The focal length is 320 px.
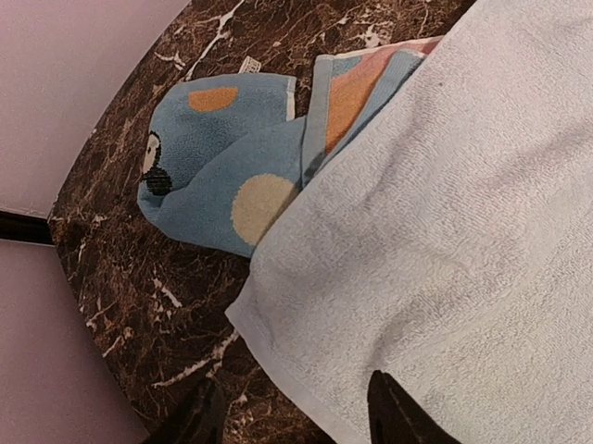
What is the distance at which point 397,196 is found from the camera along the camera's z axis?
15.4 cm

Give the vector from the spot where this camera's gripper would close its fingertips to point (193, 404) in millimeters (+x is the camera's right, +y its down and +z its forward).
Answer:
(-27, -6, -21)

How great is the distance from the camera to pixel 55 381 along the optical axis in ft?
0.823

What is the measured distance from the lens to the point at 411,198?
0.152 m

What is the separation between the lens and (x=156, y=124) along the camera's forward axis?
237 mm

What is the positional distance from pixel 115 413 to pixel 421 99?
40.5 centimetres

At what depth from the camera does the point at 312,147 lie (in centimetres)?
19.0

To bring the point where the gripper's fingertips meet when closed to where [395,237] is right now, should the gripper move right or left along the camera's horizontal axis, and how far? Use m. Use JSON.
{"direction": "right", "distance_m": 0.054}

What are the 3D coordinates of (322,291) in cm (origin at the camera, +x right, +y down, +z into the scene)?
(2.0, 4.0, 18.1)

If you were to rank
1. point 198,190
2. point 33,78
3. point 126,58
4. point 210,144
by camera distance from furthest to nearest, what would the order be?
1. point 126,58
2. point 33,78
3. point 210,144
4. point 198,190

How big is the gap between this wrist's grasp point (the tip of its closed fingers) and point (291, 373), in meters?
0.113

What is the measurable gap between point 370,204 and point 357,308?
0.200 feet

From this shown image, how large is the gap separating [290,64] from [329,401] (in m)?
0.251

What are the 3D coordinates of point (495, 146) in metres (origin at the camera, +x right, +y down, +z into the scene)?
(0.114, -0.042, 0.147)

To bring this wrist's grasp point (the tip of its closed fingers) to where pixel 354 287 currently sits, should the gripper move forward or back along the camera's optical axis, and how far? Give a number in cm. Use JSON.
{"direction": "forward", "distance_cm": 8.3}

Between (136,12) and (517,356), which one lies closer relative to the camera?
(517,356)

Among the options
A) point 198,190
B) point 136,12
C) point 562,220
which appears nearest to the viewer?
point 562,220

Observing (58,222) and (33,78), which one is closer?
(33,78)

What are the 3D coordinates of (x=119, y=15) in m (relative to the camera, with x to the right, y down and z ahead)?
(-0.202, -0.249, 0.287)

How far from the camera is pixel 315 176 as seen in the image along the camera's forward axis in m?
0.170

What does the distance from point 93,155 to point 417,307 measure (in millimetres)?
377

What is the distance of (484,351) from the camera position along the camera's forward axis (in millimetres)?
151

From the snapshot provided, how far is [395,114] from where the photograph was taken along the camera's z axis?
0.165 m

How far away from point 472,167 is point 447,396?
134 millimetres

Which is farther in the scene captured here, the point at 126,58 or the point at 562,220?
the point at 126,58

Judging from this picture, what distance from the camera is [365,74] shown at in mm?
193

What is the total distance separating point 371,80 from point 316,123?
4.6cm
